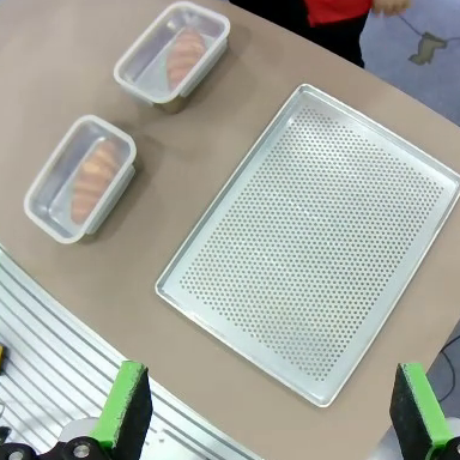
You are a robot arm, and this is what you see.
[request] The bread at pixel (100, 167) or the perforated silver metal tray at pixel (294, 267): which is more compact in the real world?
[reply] the bread
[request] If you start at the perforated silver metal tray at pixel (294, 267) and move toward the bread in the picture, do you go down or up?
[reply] up
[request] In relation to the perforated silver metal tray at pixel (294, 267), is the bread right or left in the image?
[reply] left
